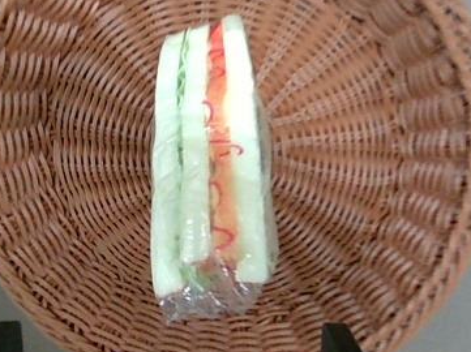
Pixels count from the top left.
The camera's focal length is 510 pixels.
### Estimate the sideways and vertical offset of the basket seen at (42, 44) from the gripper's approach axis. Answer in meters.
Aligning the claw with the basket seen at (42, 44) in gripper coordinates takes 0.086m to the left and 0.101m up.

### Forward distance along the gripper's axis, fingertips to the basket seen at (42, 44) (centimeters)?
14.8cm from the fingertips.

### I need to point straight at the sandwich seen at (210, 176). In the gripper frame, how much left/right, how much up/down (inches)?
To center the sandwich seen at (210, 176) on the tool axis, the gripper moves 0.4in to the right and 1.5in up.

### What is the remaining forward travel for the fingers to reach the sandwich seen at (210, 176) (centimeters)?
6.5cm ahead.

